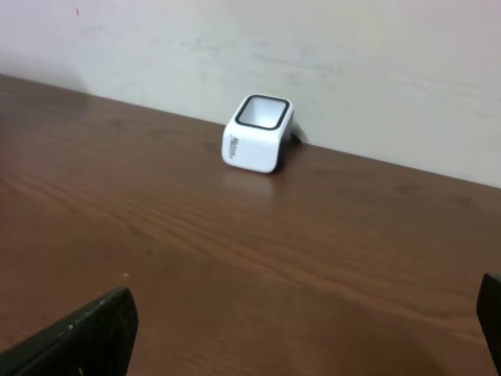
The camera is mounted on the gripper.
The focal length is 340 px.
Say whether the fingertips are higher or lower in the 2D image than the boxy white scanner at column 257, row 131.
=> In the 2D image, the fingertips appear lower than the boxy white scanner at column 257, row 131.
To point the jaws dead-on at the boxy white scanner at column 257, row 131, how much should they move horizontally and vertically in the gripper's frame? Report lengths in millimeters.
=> Move 64 millimetres to the left and 60 millimetres down.
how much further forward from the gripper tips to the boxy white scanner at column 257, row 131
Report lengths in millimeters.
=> About 409 millimetres.
